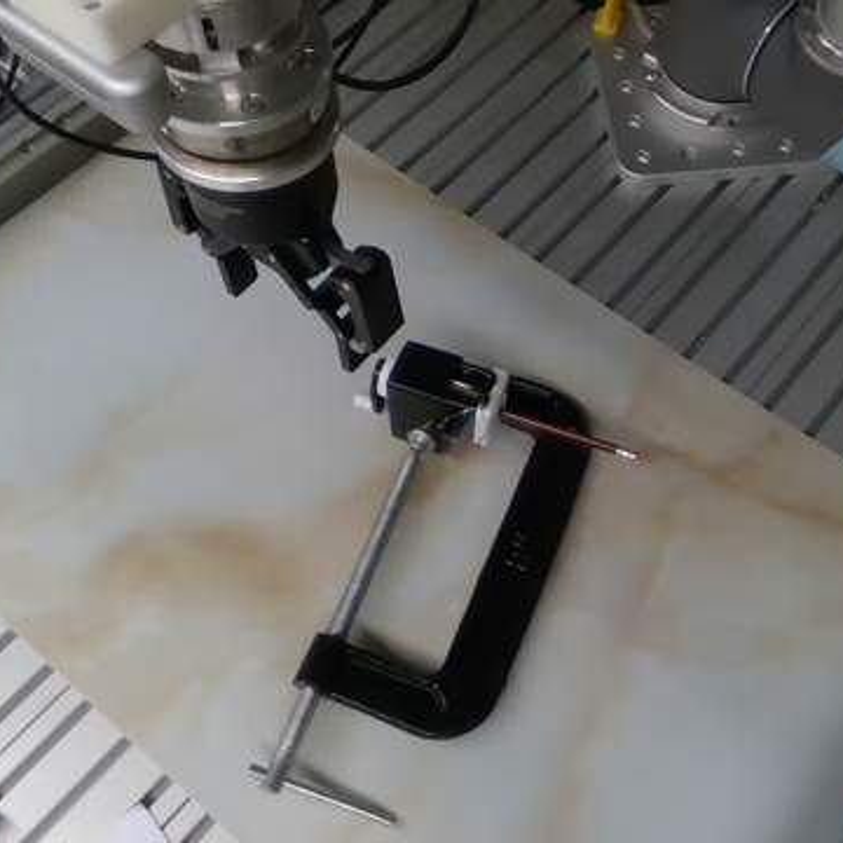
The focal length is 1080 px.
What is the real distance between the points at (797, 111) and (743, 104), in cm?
10.3
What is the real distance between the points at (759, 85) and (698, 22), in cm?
7.8
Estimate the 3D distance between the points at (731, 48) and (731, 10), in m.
0.030
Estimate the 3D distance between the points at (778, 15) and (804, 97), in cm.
7.3
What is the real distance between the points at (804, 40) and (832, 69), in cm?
3.4
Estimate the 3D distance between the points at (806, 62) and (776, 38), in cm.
5.0
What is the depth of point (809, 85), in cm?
86.9
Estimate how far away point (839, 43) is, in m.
0.823
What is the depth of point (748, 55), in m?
0.912
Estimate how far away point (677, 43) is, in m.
0.969
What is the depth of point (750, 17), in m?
0.903
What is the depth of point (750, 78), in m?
0.922
